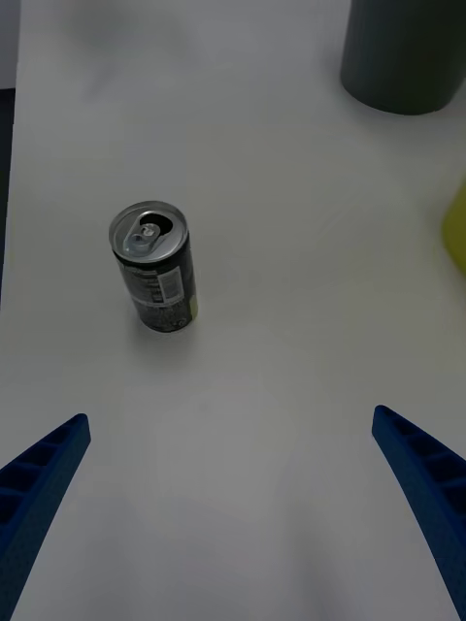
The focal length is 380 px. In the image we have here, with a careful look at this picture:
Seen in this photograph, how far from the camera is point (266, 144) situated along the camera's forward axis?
0.443 meters

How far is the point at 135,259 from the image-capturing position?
237 millimetres

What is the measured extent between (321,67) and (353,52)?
0.226 feet

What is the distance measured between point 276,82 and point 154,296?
397 mm

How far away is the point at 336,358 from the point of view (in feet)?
1.031

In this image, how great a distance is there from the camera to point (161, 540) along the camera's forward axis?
245mm

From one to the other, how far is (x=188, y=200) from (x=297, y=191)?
0.116 m

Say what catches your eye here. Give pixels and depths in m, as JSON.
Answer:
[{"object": "can", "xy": [155, 269], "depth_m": 0.242}, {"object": "gray bin", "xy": [403, 54], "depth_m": 0.423}]

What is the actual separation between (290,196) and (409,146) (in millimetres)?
176

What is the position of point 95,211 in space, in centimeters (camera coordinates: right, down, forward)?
(-13.4, -10.3, 38.3)

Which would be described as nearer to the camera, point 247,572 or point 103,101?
point 247,572

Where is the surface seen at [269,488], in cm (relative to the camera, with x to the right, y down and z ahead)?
(2.8, 12.1, 26.2)

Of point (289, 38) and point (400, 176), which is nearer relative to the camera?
point (400, 176)

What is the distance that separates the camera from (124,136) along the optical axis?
1.441ft

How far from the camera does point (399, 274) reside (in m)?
0.360

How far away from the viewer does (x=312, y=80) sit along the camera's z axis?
0.512m

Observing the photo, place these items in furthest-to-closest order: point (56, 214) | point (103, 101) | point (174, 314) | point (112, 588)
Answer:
point (103, 101) → point (56, 214) → point (174, 314) → point (112, 588)

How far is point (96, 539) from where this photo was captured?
24.4cm
